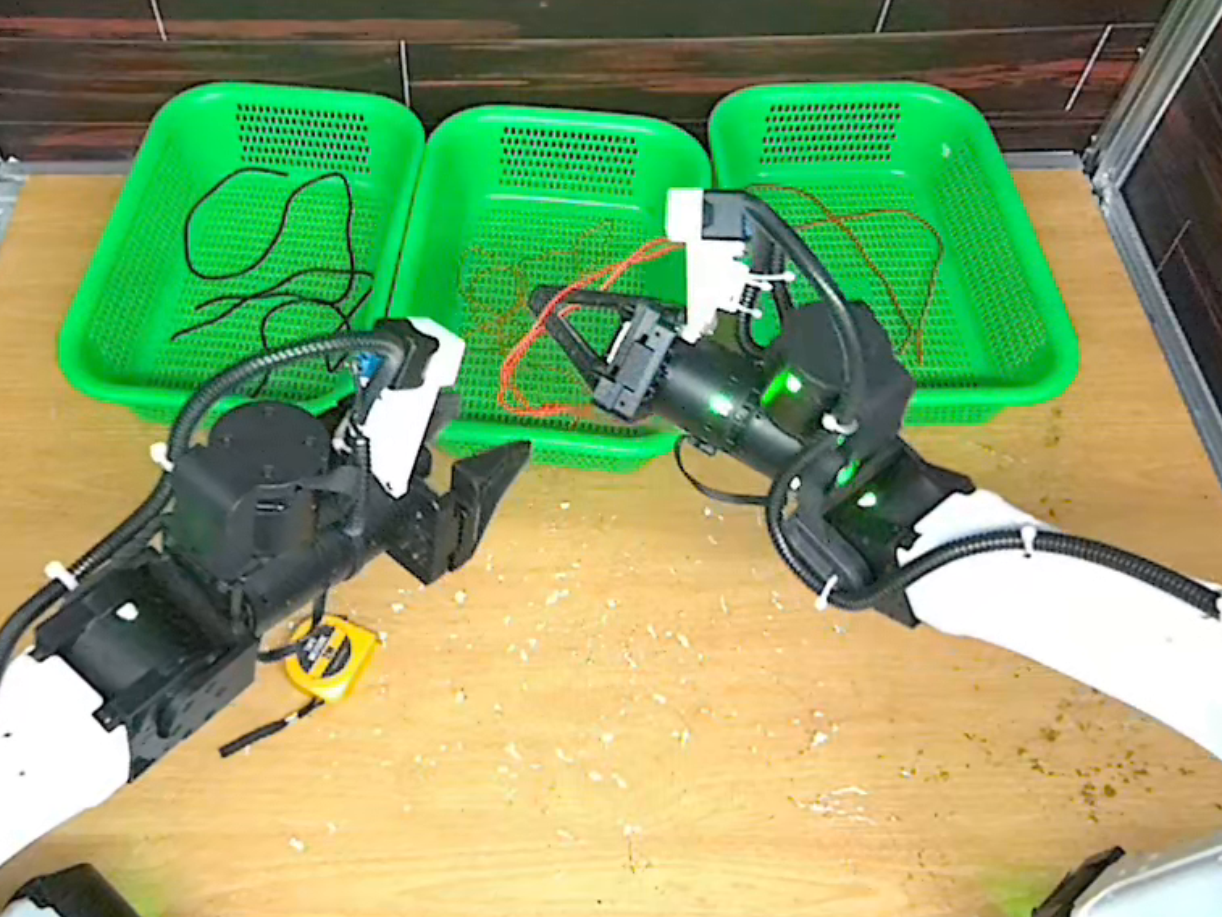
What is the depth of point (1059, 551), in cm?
55.7
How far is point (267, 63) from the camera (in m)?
1.14
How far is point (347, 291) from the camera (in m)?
1.12
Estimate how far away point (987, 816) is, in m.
0.83
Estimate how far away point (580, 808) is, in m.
0.84
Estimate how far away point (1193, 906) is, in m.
0.56
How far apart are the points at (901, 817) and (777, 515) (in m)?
0.33
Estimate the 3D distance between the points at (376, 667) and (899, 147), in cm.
71.6
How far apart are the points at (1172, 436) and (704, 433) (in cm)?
58.1
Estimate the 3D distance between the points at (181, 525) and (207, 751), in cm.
39.1
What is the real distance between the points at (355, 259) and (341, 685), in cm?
41.8
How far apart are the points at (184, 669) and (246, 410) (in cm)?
12.0
